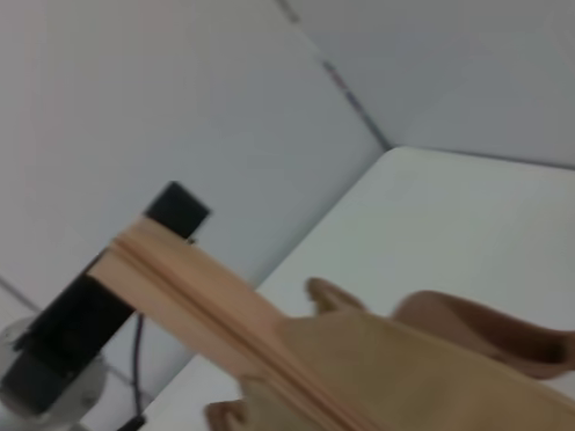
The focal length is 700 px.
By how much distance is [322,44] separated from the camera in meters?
0.789

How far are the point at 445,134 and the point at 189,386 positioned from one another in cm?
37.8

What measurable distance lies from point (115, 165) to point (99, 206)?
0.046m

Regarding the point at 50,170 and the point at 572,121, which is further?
the point at 50,170

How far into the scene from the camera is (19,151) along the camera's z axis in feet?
2.283

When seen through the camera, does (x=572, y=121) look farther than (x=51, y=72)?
No

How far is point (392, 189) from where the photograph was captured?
30.21 inches

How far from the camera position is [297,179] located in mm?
826

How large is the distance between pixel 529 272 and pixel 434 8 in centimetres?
22.9

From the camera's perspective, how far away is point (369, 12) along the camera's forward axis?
0.663 meters

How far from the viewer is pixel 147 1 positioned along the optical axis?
0.721m

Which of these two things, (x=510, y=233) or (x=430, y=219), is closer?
(x=510, y=233)

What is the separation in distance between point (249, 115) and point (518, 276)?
0.370 meters

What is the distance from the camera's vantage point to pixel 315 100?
2.688 feet

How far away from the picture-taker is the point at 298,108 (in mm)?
812

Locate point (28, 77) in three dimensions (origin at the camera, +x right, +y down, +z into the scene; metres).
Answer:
(-0.243, -0.130, 0.687)

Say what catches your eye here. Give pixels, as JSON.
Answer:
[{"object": "zipper", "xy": [253, 329]}]

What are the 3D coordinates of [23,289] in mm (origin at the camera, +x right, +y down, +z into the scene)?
(-262, 74, 721)
